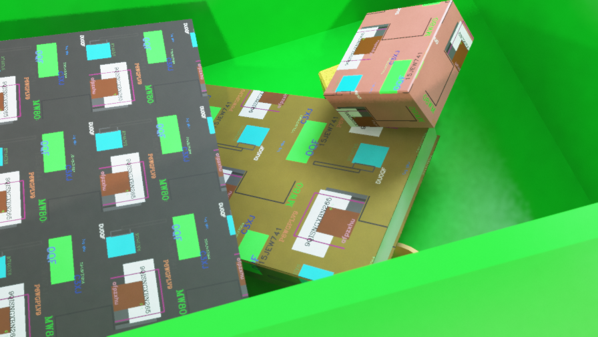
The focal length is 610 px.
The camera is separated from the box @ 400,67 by 40.0 centimeters.
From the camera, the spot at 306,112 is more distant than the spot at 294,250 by 7.5 centimeters.
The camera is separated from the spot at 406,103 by 39.5 centimeters.
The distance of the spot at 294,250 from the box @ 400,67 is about 14.1 centimeters.
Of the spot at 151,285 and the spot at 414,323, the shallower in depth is the spot at 414,323.
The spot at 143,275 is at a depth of 37.6 centimeters.
